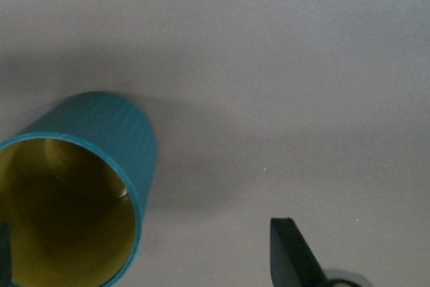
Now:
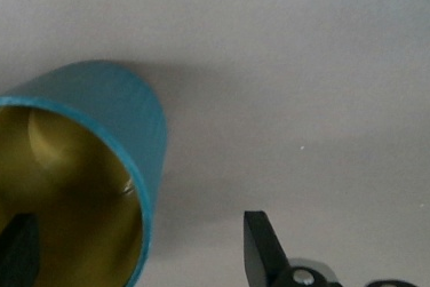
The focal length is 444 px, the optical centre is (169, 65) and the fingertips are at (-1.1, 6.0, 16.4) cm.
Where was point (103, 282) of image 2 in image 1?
[103, 268]
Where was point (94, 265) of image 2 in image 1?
[95, 251]
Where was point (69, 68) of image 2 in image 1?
[76, 98]
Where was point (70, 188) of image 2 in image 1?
[76, 193]
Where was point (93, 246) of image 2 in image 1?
[93, 238]
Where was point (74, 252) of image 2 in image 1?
[80, 244]
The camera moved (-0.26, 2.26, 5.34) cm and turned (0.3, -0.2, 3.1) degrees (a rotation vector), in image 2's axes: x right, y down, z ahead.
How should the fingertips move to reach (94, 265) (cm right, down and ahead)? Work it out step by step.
In image 1: (95, 251)
Lens distortion: small
Corrected for the turn = (95, 251) rotated by (-0.3, 0.2, -3.1) degrees = (107, 257)
Disparity in x = 107 - 94 = 13 px
Pixels from centre = 107 - 169 = -62 px
Depth = (focal length * move right - pixels from centre * move ahead) / disparity = (444 * (-0.26) - (-62) * 5.34) / 13 = (-115.44 - (-331.08)) / 13 = 215.64 / 13 = 16.6 cm
Right of the camera = (x - centre x) * depth / focal length = (94 - 169) * 16.6 / 444 = -2.8 cm
Down from the camera = (y - centre y) * depth / focal length = (265 - 65) * 16.6 / 444 = 7.5 cm
From the fingertips = (right, down, depth) - fingertips = (-2.8, 7.5, 16.6) - (-1.1, 6.0, 16.4) = (-1.7, 1.5, 0.2) cm
Between the fingers? maybe
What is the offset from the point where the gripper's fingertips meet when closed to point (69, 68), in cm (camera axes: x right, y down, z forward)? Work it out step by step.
In image 1: (76, 98)
Lens distortion: small
Corrected for the turn = (76, 98) rotated by (-0.3, 0.2, -3.1) degrees = (80, 105)
Disparity in y = 105 - 68 = 37 px
Pixels from centre = 105 - 65 = 40 px
Depth = (focal length * move down - pixels from centre * move ahead) / disparity = (444 * 2.26 - 40 * 5.34) / 37 = (1003.44 - 213.6) / 37 = 789.84 / 37 = 21.3 cm
Right of the camera = (x - centre x) * depth / focal length = (69 - 169) * 21.3 / 444 = -4.8 cm
Down from the camera = (y - centre y) * depth / focal length = (68 - 65) * 21.3 / 444 = 0.1 cm
From the fingertips = (right, down, depth) - fingertips = (-4.8, 0.1, 21.3) - (-1.1, 6.0, 16.4) = (-3.7, -5.9, 4.9) cm
Between the fingers? no
